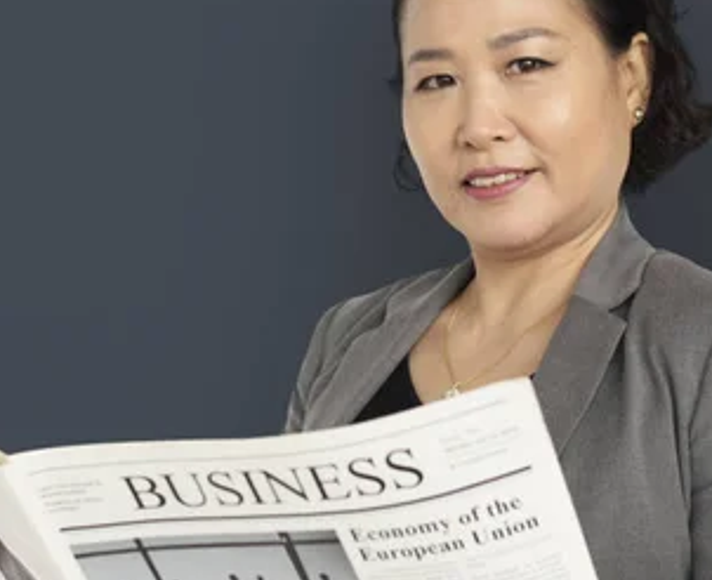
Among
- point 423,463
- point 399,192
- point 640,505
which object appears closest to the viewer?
point 423,463

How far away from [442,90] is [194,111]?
753 mm

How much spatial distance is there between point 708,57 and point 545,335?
0.51 metres

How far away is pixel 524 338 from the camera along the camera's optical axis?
202 cm

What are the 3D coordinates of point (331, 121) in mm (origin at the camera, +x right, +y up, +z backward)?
(-31, 215, -2618)

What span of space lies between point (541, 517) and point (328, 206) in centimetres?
136

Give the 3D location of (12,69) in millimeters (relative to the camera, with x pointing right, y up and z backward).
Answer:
(-458, 294, -2753)

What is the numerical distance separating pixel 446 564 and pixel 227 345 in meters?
1.36

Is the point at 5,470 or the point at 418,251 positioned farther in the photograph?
the point at 418,251

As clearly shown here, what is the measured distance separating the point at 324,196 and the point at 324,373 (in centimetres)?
46

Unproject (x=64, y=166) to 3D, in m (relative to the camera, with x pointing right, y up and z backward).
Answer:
(-0.39, 0.16, -2.73)

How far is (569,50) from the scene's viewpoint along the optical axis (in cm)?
193

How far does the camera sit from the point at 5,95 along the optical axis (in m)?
2.75

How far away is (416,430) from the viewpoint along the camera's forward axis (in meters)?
1.30

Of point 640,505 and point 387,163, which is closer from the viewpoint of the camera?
point 640,505

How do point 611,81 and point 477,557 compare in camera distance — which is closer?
point 477,557

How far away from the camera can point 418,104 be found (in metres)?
2.01

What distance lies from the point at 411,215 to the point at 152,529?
121 centimetres

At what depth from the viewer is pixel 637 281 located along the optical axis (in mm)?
1891

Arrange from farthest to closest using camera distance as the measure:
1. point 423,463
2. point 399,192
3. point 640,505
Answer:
1. point 399,192
2. point 640,505
3. point 423,463

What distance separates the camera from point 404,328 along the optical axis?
213cm

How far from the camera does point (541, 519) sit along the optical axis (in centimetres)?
129

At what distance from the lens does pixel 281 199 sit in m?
2.63
